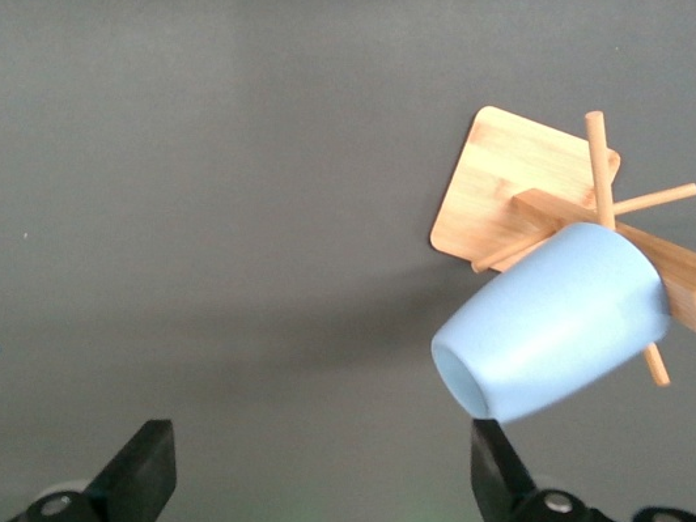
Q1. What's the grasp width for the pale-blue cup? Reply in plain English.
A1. I'd put it at 7.1 centimeters.

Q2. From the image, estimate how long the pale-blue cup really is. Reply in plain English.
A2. That's around 12.3 centimeters.

